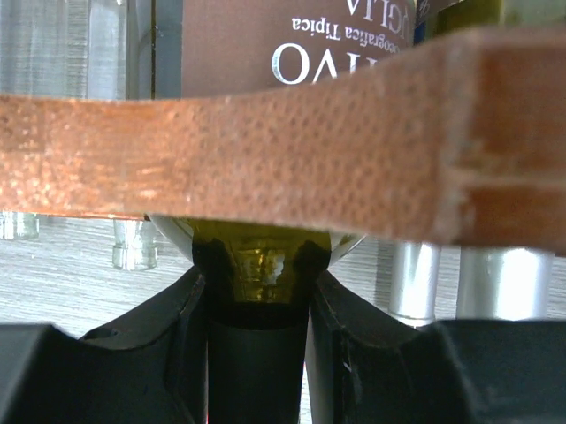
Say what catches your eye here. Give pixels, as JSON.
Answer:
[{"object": "scalloped rail", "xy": [162, 150]}]

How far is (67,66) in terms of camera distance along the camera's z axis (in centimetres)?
30.0

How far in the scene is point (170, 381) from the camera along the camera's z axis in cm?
7.1

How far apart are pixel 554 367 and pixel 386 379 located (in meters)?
0.02

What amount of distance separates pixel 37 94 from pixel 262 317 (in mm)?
304

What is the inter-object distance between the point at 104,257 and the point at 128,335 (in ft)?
0.82

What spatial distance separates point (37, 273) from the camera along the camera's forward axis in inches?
11.77

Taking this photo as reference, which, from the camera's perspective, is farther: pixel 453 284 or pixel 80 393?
pixel 453 284

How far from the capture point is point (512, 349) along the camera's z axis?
0.03 metres

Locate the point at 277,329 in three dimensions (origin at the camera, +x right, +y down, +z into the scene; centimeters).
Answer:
(-0.2, 3.3, 10.6)

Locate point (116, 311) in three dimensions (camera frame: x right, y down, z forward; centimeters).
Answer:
(-13.1, 7.8, 29.3)

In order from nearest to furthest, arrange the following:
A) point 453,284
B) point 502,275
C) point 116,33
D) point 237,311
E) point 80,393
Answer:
1. point 80,393
2. point 237,311
3. point 502,275
4. point 453,284
5. point 116,33

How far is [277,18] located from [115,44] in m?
0.27

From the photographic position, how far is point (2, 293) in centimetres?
30.0

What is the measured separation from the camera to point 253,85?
3.21 inches

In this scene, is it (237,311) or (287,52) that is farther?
(237,311)

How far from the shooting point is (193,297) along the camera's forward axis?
99 mm

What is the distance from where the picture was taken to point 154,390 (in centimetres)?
6.1
